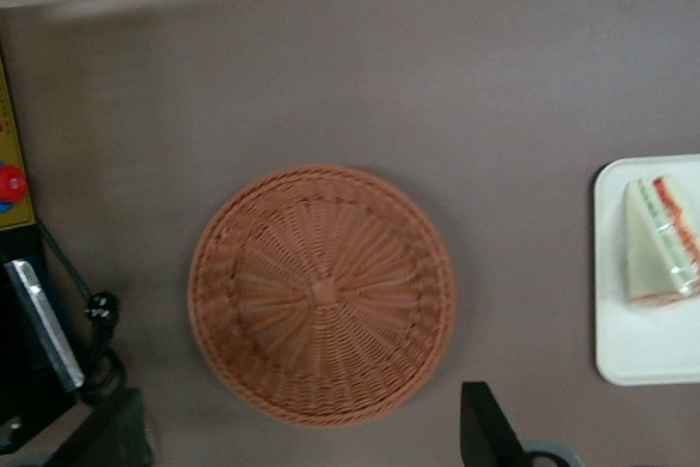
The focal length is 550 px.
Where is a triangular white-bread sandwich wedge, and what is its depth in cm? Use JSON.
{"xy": [671, 267], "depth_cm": 59.2}
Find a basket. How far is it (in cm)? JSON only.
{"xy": [321, 280], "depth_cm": 63.8}
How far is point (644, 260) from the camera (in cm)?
61.7
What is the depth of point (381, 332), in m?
0.642
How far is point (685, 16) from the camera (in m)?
0.600
